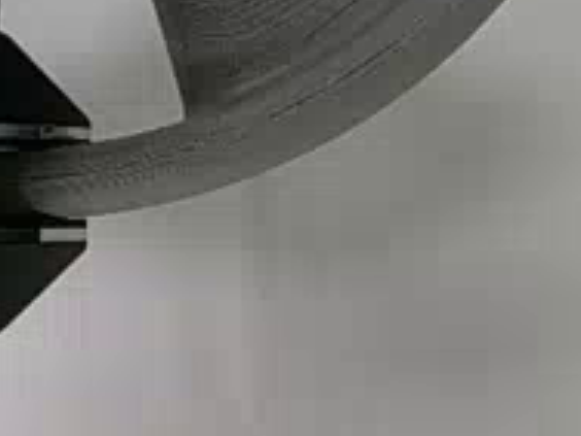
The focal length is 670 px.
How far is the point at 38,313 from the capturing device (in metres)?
0.322

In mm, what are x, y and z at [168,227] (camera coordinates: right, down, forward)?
(-57, 4, 327)

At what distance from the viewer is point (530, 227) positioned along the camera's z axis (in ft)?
1.160

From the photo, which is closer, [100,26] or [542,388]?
[100,26]

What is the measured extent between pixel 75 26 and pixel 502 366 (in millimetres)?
276

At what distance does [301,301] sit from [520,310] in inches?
4.74

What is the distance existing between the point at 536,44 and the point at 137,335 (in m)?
0.257

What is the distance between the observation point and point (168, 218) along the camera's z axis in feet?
1.074

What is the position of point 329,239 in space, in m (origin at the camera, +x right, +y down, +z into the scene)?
(0.020, 0.011, 0.337)

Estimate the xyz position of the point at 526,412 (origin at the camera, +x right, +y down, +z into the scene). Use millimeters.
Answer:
(129, 106, 358)

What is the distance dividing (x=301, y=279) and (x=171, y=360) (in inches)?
2.86

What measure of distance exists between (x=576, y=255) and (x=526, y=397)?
83mm

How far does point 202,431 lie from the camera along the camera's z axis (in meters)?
0.334

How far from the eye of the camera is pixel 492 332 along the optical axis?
0.352m

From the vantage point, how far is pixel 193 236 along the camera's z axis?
0.329m

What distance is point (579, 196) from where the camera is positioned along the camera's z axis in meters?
0.358

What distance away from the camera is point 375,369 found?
1.129ft

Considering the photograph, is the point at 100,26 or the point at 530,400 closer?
the point at 100,26

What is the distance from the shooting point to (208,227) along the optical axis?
330 millimetres
